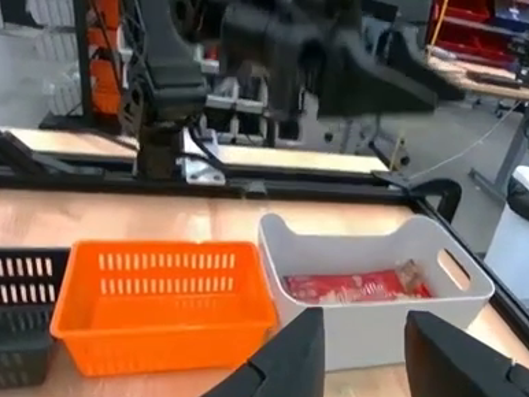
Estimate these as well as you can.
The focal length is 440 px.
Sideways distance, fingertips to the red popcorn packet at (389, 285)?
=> Approximately 2.5 in to the right.
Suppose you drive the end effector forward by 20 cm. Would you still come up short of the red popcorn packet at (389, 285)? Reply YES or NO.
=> YES.
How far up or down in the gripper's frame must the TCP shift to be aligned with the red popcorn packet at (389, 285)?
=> It's 5.9 in down in the gripper's frame.
